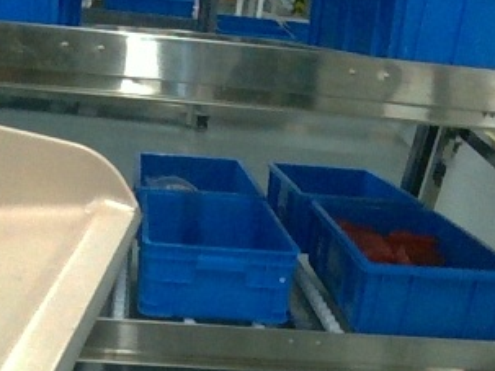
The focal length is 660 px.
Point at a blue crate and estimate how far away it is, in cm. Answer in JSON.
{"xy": [229, 281], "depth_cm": 137.1}
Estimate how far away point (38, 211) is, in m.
0.330
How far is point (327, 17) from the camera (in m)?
1.475
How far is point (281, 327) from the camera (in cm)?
139.9
